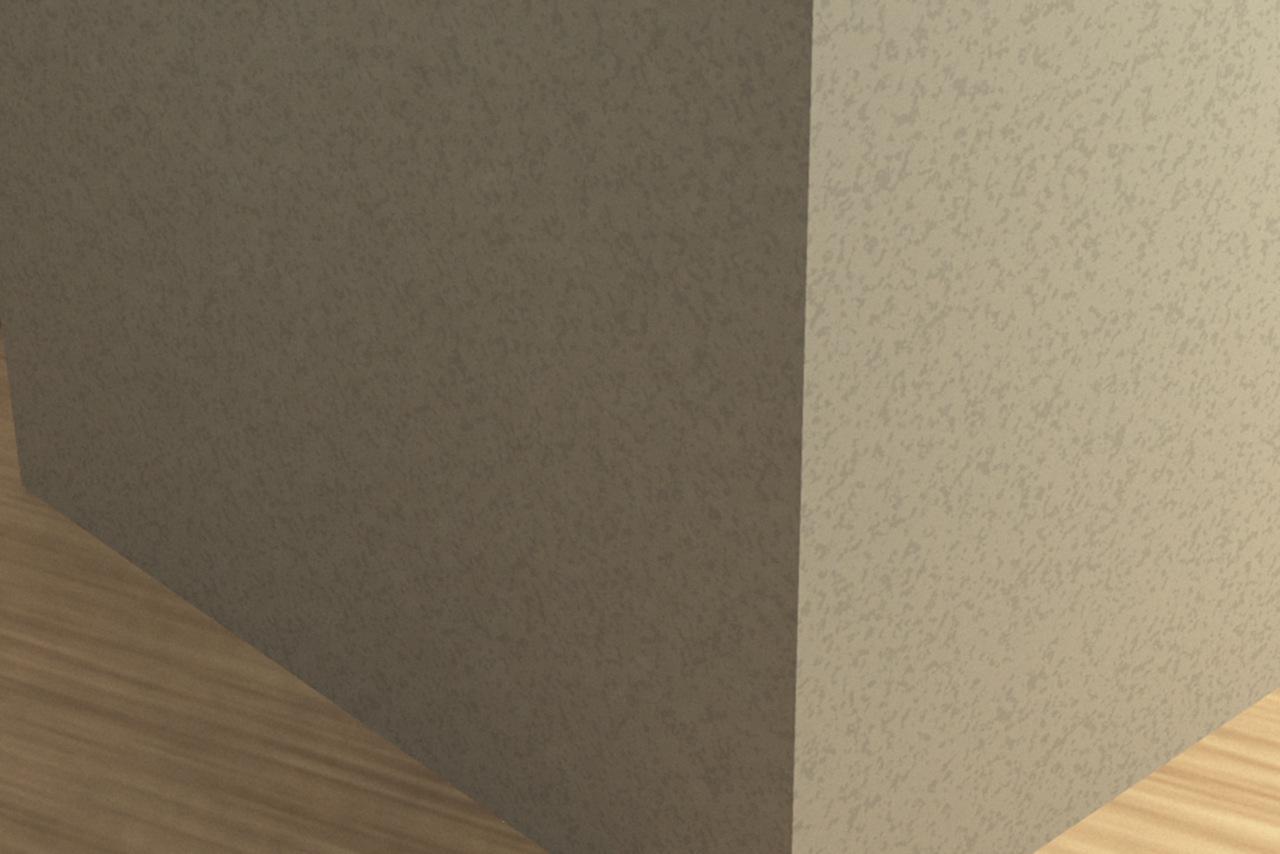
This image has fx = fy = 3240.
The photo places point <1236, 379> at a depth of 64.8 centimeters.
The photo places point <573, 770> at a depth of 64.7 centimeters.
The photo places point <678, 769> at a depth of 61.9 centimeters.
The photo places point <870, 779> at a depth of 61.1 centimeters.
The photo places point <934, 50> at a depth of 53.7 centimeters.
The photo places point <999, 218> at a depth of 56.9 centimeters.
